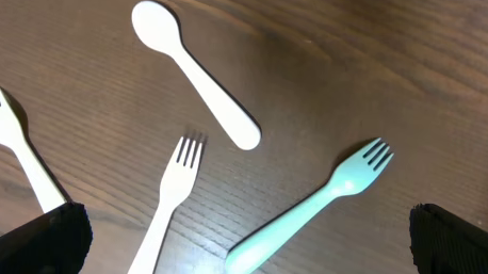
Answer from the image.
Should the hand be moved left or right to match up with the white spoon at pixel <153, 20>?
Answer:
Left
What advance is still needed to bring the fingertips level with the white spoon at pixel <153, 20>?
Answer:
0.227 meters
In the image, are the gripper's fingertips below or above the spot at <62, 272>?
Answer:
Above
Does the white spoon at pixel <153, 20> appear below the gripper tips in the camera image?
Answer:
No
